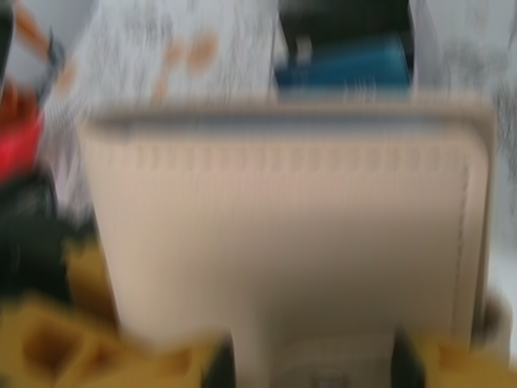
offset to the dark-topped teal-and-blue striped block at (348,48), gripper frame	2.3 cm right, 0.4 cm up and 25.2 cm forward.
